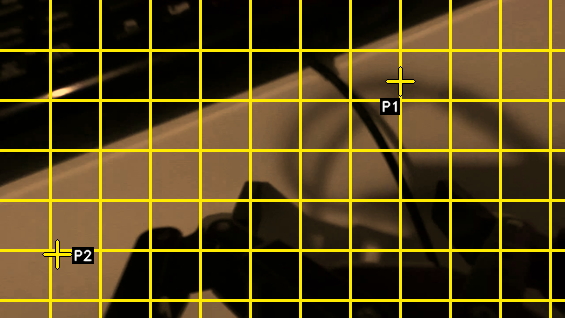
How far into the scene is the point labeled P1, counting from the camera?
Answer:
The depth is 150mm.
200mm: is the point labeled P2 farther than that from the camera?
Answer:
no
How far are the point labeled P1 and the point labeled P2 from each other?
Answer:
Approximately 177mm.
